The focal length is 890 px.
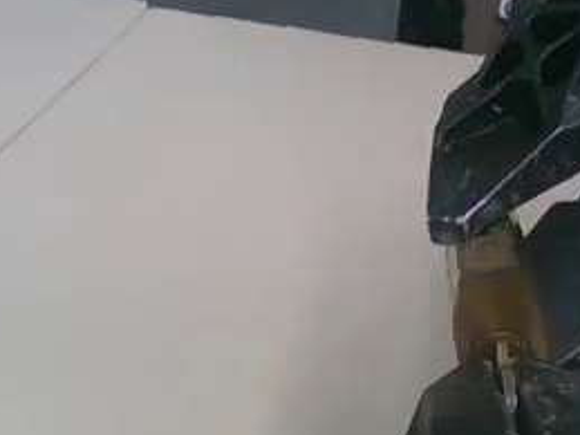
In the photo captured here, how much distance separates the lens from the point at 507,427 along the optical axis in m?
0.072

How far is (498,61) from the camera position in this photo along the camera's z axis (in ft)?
0.424

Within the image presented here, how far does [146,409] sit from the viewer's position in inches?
11.66

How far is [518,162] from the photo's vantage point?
11.1cm

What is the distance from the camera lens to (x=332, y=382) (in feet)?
1.010
